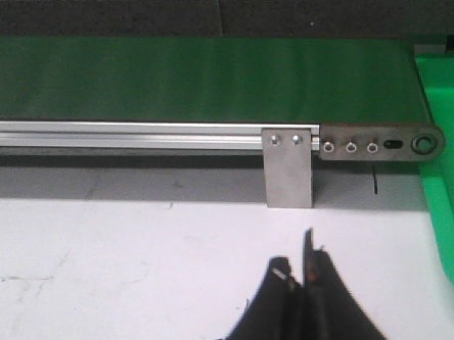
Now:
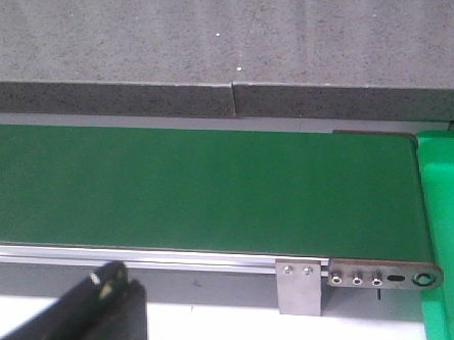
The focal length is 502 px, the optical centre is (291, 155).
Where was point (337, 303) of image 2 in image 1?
[330, 198]
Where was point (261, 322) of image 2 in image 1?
[246, 213]
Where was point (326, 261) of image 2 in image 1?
[317, 129]
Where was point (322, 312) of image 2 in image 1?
[313, 204]
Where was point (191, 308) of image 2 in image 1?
[170, 204]
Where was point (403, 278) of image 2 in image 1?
[401, 144]
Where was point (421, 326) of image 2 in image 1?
[424, 213]
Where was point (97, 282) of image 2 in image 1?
on the gripper
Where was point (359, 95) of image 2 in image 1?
[351, 7]
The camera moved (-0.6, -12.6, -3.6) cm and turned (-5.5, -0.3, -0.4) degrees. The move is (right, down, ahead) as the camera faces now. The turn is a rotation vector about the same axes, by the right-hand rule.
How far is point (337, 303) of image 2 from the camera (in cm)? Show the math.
Same point in image 1: (330, 198)
Lens distortion: small
Corrected for the turn = (330, 198) rotated by (5.5, 0.3, 0.4) degrees = (332, 150)
Disparity in y = 150 − 303 = -153 px
Pixels from centre = 150 − 155 = -5 px
Depth = (focal length × move down − pixels from centre × move ahead) / disparity = (502 × (-12.6) − (-5) × (-3.6)) / (-153) = (-6325.2 − 18) / (-153) = -6343.2 / (-153) = 41.5 cm
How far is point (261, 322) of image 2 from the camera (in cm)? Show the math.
Same point in image 1: (246, 213)
Lens distortion: small
Corrected for the turn = (246, 213) rotated by (5.5, 0.3, 0.4) degrees = (249, 164)
Disparity in y = 164 − 322 = -158 px
Pixels from centre = 164 − 155 = 9 px
Depth = (focal length × move down − pixels from centre × move ahead) / disparity = (502 × (-12.6) − 9 × (-3.6)) / (-158) = (-6325.2 − (-32.4)) / (-158) = -6292.8 / (-158) = 39.8 cm
